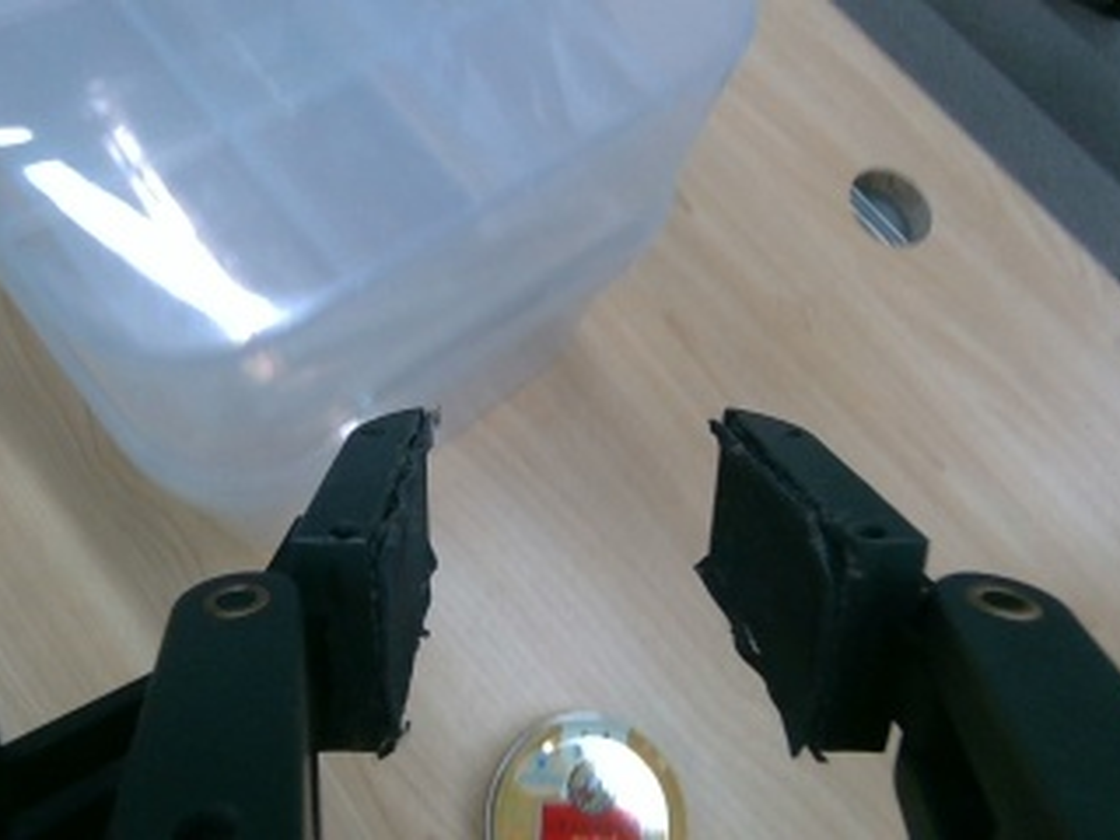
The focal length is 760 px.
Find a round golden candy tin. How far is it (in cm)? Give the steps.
Position in the image: (586, 785)
Endpoints: (498, 775), (673, 775)
Apparent span = 673 - 498 = 175 px
Physical span ≈ 6.3 cm
Distance from the camera = focal length · physical span / apparent span = 760 · 6.3 / 175 = 27.4 cm
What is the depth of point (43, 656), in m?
0.265
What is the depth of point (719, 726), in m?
0.302
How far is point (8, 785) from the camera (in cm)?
5.5
